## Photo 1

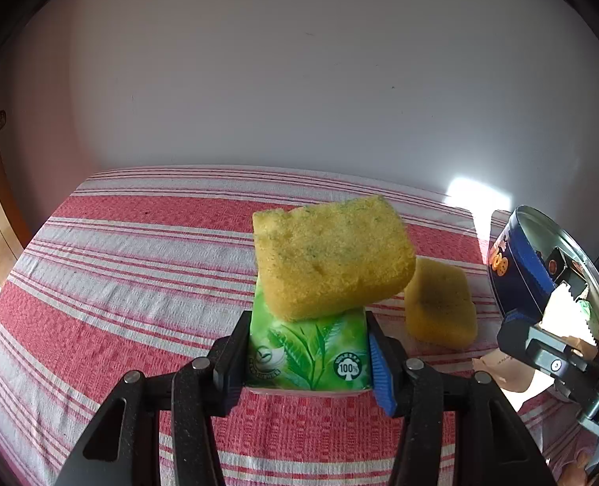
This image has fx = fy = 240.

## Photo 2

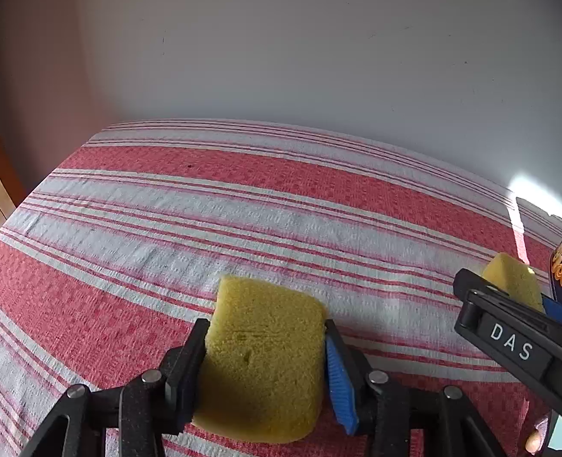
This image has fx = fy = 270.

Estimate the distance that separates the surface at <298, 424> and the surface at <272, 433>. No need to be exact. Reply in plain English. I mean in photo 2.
Somewhere around 1 cm.

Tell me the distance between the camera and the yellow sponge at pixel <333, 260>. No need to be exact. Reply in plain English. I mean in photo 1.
Maybe 9 cm.

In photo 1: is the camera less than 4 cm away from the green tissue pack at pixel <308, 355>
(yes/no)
no

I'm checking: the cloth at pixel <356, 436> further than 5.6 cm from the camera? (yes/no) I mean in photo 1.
yes

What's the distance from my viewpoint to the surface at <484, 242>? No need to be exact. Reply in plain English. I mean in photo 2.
Maybe 18 cm.

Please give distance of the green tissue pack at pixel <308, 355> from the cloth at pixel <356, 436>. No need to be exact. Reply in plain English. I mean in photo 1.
About 7 cm apart.

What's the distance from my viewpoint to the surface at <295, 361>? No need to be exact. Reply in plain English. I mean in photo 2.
Estimated at 9 cm.

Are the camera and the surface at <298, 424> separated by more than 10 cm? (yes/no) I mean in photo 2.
no

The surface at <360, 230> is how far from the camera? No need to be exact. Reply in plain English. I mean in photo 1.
Roughly 10 cm from the viewpoint.

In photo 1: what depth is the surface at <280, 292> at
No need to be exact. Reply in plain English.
Somewhere near 8 cm.

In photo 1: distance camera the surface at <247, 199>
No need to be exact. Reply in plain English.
Maybe 25 cm.

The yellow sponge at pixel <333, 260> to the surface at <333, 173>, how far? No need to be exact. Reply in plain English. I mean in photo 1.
The distance is about 25 cm.

